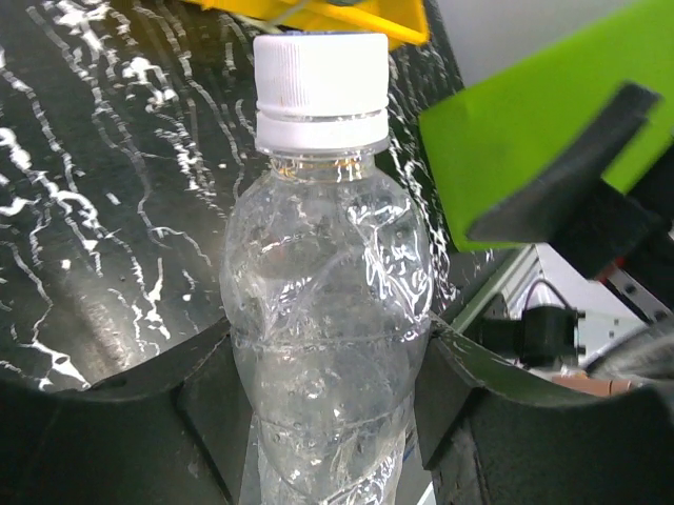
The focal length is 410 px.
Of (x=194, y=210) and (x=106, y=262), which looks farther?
(x=194, y=210)

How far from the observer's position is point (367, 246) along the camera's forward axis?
93mm

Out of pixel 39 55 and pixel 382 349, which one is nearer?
pixel 382 349

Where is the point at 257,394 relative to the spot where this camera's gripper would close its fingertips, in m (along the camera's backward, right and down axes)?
(0.046, -0.019, 0.016)

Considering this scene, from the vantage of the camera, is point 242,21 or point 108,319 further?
point 242,21

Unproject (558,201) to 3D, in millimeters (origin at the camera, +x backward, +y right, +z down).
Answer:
(-239, 129, -32)

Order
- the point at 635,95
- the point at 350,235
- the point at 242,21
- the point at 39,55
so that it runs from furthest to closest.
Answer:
the point at 242,21
the point at 39,55
the point at 635,95
the point at 350,235

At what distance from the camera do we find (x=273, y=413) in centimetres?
10.4

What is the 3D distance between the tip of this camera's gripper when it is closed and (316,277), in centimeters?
6.0

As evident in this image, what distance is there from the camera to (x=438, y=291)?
1.957ft

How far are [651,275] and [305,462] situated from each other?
220 millimetres

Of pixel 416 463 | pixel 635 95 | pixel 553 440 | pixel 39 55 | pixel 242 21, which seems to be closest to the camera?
pixel 553 440

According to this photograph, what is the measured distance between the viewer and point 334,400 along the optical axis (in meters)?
0.100

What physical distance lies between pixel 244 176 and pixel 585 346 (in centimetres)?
46.6

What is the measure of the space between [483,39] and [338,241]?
0.778m

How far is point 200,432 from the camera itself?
82 millimetres

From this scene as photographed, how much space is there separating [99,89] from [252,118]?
0.138 metres

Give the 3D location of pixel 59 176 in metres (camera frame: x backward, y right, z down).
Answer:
(-0.289, -0.199, -0.057)

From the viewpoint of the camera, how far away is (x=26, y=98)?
282mm

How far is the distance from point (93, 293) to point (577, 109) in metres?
0.534

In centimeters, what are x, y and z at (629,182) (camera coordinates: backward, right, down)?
(-46.1, 33.0, -8.4)

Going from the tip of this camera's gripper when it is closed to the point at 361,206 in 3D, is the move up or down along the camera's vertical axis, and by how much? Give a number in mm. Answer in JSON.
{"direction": "up", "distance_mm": 31}

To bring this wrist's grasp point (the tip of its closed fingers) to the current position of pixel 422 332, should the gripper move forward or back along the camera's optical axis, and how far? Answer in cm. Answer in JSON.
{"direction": "back", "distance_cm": 4.1}

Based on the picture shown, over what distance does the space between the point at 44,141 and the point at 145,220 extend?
0.085 metres

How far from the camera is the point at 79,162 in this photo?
11.76 inches

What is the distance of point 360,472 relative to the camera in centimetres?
11.5

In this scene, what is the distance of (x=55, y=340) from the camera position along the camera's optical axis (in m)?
0.275
